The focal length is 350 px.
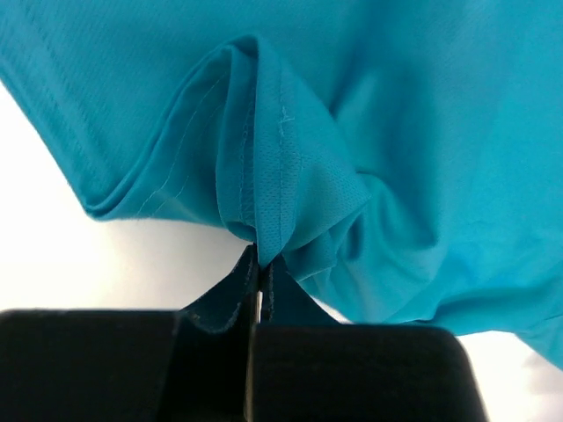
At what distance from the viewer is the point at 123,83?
0.457 ft

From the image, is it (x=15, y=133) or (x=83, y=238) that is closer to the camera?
(x=15, y=133)

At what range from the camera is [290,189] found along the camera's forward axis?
12.5cm

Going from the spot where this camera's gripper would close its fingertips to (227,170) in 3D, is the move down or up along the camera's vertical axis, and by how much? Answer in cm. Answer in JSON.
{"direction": "up", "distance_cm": 3.5}

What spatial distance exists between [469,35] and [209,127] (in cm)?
12.2

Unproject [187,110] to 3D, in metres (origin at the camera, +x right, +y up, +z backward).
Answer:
(-0.039, 0.044, -0.146)

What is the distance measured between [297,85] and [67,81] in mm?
90

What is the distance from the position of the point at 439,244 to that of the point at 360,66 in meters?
0.10

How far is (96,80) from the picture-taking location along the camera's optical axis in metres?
0.14

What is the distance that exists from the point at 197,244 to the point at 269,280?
0.09 m

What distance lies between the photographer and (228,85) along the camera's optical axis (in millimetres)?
143

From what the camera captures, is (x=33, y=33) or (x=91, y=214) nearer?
(x=33, y=33)

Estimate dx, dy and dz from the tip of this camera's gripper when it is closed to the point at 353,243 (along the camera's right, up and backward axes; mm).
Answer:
(46, 1, -39)

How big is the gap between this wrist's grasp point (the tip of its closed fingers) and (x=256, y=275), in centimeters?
4.0

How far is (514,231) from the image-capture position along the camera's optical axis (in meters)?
0.23

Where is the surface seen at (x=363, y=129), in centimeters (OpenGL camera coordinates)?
(4.2, 4.2, -17.3)

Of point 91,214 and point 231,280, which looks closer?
point 231,280

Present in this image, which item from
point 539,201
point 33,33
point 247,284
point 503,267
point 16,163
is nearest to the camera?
point 247,284

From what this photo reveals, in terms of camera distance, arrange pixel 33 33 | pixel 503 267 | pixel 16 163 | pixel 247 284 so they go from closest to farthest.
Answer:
pixel 247 284, pixel 33 33, pixel 16 163, pixel 503 267

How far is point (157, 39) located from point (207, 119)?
0.04m

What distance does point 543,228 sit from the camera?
23.6 cm

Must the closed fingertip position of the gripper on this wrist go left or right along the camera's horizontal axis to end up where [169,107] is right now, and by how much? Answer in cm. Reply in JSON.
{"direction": "left", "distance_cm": 4.1}

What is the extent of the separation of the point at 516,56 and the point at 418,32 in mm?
56

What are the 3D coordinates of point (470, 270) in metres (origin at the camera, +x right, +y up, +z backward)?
(0.138, -0.041, -0.248)

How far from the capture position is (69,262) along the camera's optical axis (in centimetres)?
16.9

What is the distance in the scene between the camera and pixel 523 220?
22.9 cm

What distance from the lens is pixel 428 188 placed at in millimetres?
180
